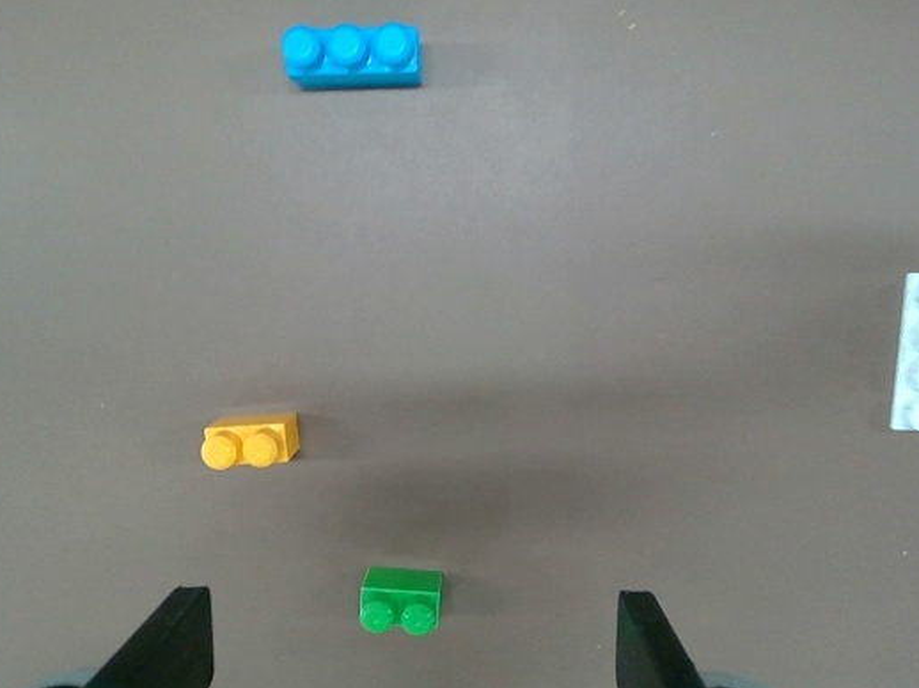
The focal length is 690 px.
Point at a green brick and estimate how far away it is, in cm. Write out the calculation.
Location: (398, 596)
Endpoints: (360, 598), (439, 604)
Size in pixels = sqrt((439 - 360)^2 + (604 - 598)^2) = 79 px
Physical size: about 6.4 cm
Distance from the camera = focal length * physical size / size in pixels = 690 * 6.4 / 79 = 55.9 cm
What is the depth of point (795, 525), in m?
0.572
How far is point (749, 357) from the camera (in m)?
0.551
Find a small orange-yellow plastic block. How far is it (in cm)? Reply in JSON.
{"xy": [240, 440], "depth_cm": 52.2}
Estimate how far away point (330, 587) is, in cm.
58.6
